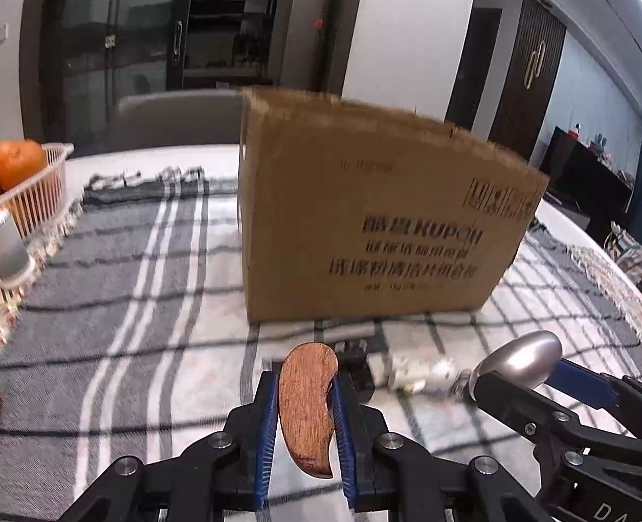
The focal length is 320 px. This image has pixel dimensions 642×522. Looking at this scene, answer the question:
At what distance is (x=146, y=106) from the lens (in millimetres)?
520

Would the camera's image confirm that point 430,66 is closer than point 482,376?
No

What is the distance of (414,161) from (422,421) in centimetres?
16.5

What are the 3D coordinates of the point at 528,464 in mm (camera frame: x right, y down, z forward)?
(158, 142, 158)

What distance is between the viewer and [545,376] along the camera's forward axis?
0.409 ft

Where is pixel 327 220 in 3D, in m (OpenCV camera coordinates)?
(0.004, -0.024, 0.184)

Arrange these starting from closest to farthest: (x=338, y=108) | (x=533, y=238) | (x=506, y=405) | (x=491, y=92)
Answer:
(x=506, y=405) < (x=338, y=108) < (x=533, y=238) < (x=491, y=92)

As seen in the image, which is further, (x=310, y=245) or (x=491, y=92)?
(x=491, y=92)

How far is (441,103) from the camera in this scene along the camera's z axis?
1.430 metres

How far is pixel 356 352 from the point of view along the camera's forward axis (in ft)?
0.551

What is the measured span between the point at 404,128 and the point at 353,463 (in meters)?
0.314

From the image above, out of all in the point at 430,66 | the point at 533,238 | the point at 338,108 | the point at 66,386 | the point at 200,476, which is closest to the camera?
the point at 200,476

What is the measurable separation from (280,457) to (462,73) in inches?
134.33

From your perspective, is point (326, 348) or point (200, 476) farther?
point (326, 348)

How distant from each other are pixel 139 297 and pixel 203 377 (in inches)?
3.83

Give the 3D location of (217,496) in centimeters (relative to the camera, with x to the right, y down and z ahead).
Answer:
(-2.3, 5.2, 5.3)

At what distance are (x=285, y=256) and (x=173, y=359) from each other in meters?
0.103

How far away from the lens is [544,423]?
81 mm

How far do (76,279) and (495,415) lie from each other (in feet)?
1.076

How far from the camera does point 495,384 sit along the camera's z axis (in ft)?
0.373

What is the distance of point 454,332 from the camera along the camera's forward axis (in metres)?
0.259

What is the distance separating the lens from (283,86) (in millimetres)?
1440

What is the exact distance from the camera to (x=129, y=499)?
43mm
